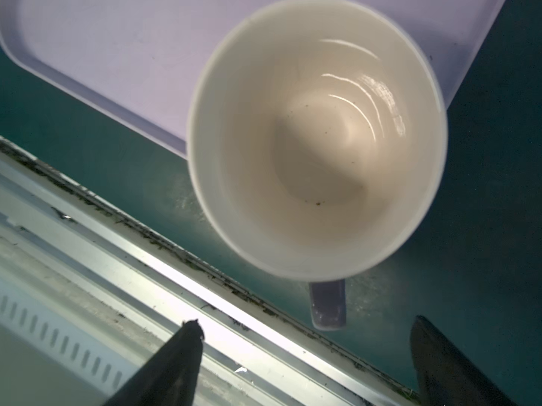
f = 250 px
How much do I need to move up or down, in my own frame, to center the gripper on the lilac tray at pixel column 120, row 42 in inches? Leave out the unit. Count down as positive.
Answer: -3.7
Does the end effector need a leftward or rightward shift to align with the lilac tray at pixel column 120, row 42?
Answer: left
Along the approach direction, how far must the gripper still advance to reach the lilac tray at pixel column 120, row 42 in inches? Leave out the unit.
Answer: 5.8
